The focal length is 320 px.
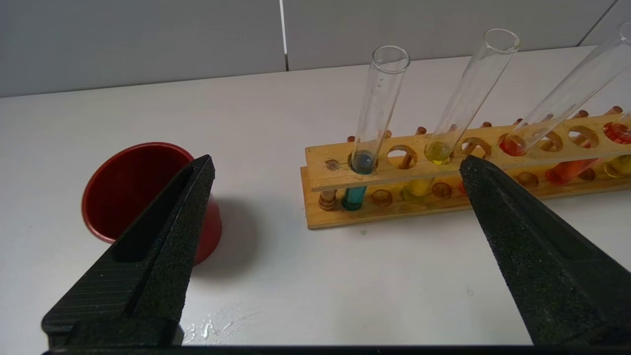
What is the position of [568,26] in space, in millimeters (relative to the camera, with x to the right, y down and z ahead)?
(339, -196, 416)

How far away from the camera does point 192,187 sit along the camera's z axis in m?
0.10

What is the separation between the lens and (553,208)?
1.056ft

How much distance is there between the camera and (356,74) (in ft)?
1.37

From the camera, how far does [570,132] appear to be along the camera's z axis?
26.8 cm

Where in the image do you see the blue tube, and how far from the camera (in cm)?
(377, 104), 17.3 cm

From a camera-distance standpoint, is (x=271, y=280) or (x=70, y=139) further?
(x=70, y=139)

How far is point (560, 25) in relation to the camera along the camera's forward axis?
16.25 inches

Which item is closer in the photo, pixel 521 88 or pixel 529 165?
pixel 529 165

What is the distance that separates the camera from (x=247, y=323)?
0.27 metres

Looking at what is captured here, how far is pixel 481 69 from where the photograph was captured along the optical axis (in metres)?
0.17

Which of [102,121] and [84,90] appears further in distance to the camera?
[84,90]

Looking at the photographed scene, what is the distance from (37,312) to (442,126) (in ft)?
1.18

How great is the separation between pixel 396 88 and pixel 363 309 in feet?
0.63

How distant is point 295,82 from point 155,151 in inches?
8.54

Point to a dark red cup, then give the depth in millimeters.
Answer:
[128, 192], 259 millimeters

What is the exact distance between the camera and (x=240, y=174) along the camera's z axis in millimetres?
340

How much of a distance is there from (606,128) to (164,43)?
17.35 inches

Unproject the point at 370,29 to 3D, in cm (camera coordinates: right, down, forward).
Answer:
(7.0, -17.5, 38.0)

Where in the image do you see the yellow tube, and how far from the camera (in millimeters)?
(468, 93), 183 millimeters
